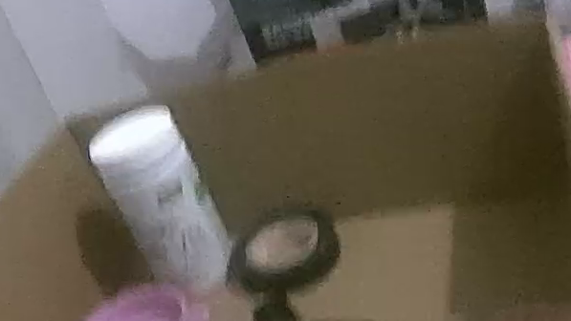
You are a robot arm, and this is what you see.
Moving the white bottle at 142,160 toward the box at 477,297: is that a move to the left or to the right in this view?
right
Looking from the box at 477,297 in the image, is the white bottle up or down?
up
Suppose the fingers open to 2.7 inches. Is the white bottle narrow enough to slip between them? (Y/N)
Y
